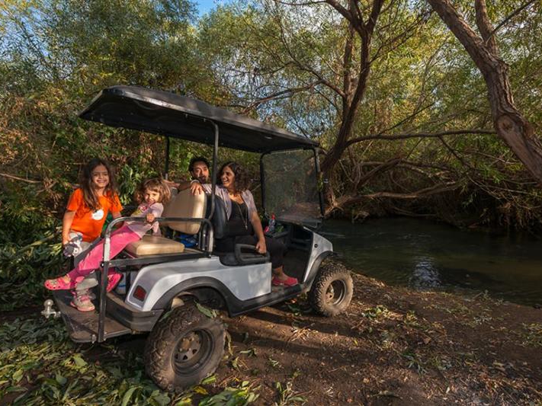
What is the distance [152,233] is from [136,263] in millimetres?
727

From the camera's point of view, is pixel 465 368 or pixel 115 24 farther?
pixel 115 24

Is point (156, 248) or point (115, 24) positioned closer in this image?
point (156, 248)

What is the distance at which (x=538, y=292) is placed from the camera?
6.25m

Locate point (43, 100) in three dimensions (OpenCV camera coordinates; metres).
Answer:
(-3.16, -1.43, 4.45)

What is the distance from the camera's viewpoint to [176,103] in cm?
223

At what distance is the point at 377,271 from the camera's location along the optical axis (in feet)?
25.4

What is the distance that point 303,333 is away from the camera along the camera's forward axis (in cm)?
319

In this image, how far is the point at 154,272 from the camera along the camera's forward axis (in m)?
2.27

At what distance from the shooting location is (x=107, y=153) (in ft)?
15.8

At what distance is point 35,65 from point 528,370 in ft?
25.3

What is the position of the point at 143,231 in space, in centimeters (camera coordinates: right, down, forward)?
(-105, 24, 262)

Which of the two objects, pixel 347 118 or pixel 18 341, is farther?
pixel 347 118

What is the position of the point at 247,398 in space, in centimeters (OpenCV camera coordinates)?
(-16, 139, 221)

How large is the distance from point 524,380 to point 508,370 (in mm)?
155

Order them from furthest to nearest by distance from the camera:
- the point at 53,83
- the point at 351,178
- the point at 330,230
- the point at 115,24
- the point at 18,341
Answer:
the point at 330,230 > the point at 351,178 > the point at 115,24 > the point at 53,83 > the point at 18,341

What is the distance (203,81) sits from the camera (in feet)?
20.4

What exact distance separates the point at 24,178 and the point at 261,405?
4.33m

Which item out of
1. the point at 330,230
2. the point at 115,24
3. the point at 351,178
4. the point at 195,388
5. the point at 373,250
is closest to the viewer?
the point at 195,388

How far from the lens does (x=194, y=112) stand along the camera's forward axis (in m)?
2.30

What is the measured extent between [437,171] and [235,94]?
4.62 metres

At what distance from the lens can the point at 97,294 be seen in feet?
8.49

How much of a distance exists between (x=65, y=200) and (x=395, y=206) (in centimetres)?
1448
